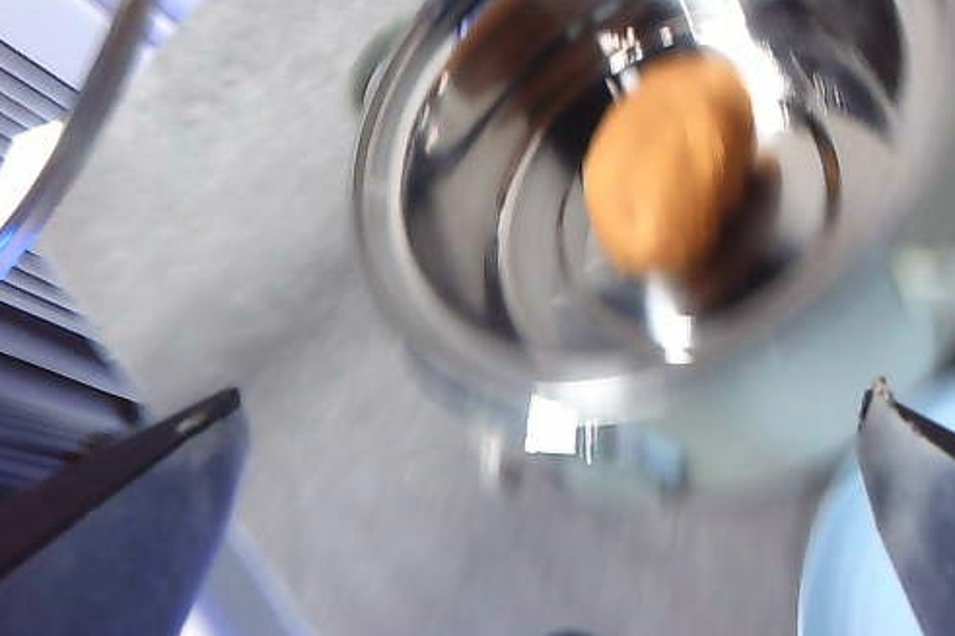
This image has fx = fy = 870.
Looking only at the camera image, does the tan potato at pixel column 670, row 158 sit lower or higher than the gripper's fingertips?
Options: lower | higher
higher

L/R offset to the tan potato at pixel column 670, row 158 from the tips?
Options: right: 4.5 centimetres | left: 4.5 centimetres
right: 4.5 centimetres

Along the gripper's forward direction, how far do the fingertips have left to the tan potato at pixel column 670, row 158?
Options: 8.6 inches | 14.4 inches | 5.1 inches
8.6 inches

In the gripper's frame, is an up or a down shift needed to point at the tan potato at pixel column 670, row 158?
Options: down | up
down

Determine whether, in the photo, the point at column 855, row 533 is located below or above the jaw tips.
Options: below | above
below

